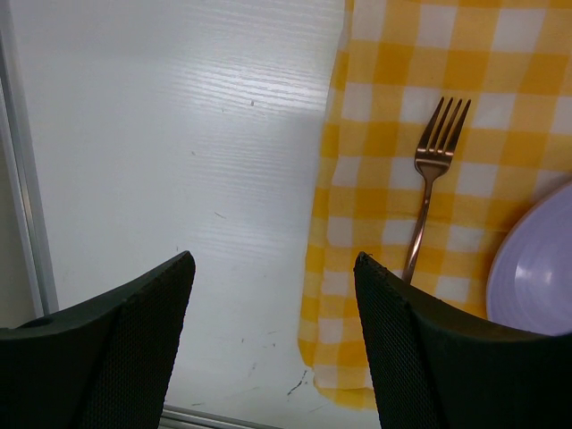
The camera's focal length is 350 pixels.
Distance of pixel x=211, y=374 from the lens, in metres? 0.37 m
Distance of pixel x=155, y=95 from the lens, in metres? 0.28 m
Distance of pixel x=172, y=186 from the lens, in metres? 0.30 m
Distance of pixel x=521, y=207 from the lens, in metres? 0.26 m
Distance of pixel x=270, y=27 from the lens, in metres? 0.25 m
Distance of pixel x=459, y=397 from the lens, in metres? 0.06 m
